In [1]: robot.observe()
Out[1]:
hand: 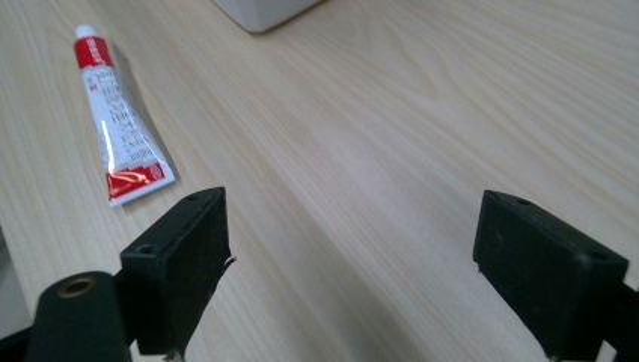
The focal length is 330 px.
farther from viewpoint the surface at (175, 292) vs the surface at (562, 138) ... the surface at (562, 138)
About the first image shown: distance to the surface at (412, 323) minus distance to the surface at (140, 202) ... -1.3 inches
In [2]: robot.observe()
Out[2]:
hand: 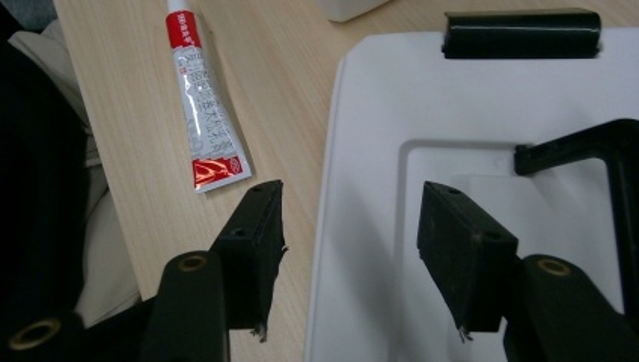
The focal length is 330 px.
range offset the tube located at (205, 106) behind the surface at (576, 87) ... 1.7 inches
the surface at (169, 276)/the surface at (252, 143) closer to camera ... the surface at (169, 276)
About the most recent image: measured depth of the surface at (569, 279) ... 2.5 inches
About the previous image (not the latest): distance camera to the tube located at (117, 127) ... 7.2 inches
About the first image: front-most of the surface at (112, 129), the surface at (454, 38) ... the surface at (112, 129)
